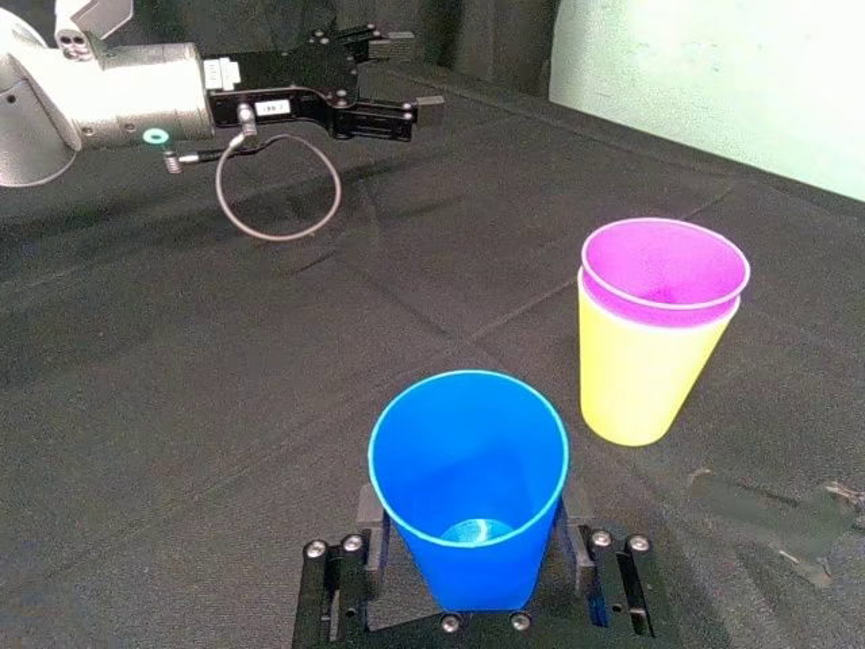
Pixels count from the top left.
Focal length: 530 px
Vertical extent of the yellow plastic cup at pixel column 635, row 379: 8 centimetres
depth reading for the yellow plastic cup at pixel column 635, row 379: 22 centimetres
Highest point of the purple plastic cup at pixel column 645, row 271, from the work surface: 9 centimetres
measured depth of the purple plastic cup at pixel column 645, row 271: 25 centimetres
